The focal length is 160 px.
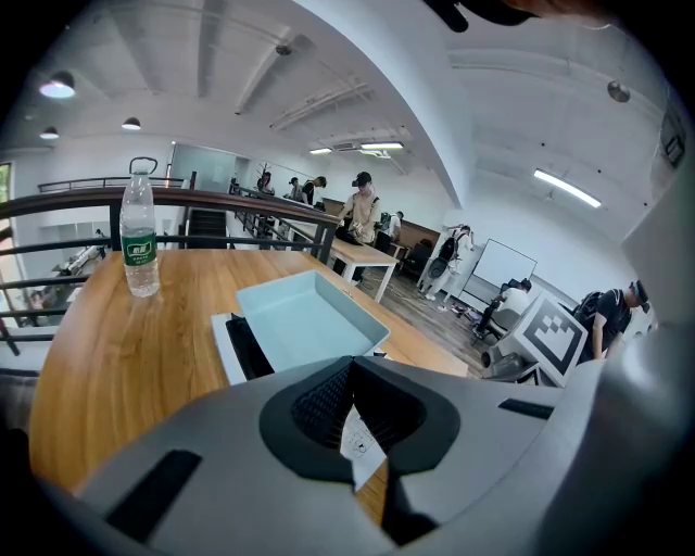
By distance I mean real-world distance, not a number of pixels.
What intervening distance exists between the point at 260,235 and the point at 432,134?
2.910m

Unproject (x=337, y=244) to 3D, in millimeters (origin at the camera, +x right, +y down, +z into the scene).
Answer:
(-109, -300, 1515)

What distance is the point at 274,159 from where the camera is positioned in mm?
4489

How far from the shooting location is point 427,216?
392.0 centimetres

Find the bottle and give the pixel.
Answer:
(137,234)

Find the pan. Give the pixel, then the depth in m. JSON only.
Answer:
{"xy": [310, 316], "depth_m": 0.277}

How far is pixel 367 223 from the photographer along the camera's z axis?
2.128 meters

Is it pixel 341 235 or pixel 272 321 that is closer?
pixel 272 321

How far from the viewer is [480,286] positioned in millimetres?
3108

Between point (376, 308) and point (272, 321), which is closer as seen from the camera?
point (272, 321)

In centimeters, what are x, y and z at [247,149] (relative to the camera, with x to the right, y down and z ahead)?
(-313.9, -394.9, 382.3)

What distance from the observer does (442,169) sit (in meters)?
1.891

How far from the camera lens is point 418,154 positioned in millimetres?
3436

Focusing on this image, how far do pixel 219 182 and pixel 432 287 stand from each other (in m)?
7.001

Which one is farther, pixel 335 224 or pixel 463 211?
pixel 463 211

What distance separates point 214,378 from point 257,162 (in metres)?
6.193

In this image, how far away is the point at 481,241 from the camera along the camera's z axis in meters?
3.028

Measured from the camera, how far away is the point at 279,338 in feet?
0.739

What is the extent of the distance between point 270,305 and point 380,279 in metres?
3.073
